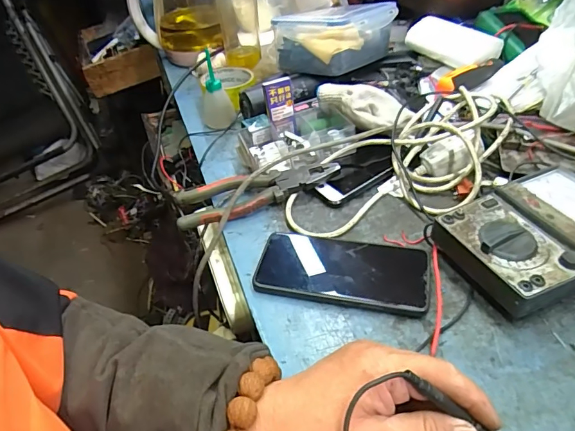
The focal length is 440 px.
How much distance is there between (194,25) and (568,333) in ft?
2.57

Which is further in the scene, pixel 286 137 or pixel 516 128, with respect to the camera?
pixel 286 137

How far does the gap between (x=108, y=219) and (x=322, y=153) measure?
4.667 ft

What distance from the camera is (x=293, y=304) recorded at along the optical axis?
41.3cm

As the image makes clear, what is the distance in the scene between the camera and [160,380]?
290 millimetres

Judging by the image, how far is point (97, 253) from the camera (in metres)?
1.68

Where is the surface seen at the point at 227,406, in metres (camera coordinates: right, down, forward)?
(-0.038, 0.117, 0.270)

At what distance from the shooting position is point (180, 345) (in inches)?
12.60

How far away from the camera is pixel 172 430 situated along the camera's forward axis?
0.899ft

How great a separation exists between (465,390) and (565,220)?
0.22 meters

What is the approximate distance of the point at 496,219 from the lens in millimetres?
416

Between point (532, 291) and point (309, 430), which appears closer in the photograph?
point (309, 430)

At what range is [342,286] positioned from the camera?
411 millimetres

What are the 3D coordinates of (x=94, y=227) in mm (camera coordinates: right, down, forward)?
(-791, 49, 1758)

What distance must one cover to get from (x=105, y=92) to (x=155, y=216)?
19.86 inches

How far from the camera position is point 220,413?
26.9 centimetres

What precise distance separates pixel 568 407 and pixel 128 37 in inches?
54.30

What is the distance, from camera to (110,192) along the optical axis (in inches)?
69.62

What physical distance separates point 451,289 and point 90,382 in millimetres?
315

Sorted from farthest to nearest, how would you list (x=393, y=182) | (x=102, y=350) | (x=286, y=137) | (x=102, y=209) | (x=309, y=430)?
(x=102, y=209), (x=286, y=137), (x=393, y=182), (x=102, y=350), (x=309, y=430)

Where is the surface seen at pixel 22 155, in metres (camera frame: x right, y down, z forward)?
(-1.148, -0.262, 1.846)

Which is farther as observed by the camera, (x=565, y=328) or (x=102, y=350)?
(x=565, y=328)

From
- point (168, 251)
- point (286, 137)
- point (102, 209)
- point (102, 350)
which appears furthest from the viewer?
point (102, 209)
